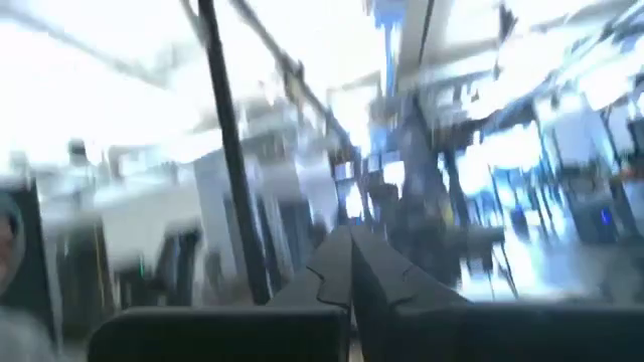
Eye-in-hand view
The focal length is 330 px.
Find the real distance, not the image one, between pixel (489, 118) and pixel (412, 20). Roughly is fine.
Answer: 1.7 m
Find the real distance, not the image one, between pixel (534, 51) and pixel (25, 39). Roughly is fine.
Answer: 5.1 m
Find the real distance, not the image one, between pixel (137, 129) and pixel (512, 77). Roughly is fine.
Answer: 4.5 m
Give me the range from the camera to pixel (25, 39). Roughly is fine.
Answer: 2.3 m
